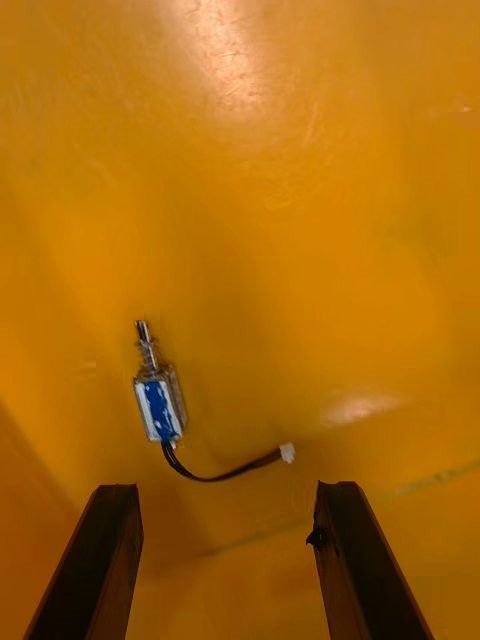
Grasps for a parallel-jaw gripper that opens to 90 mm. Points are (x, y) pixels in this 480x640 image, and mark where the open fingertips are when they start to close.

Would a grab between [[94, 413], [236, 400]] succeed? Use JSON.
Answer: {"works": true}

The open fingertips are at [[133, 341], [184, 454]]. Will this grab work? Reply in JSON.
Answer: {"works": false, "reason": "slips"}

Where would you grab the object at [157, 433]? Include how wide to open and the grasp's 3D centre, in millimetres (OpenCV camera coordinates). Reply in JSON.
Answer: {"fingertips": [[122, 414], [208, 395]], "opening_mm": 40, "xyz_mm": [-28, 41, 172]}

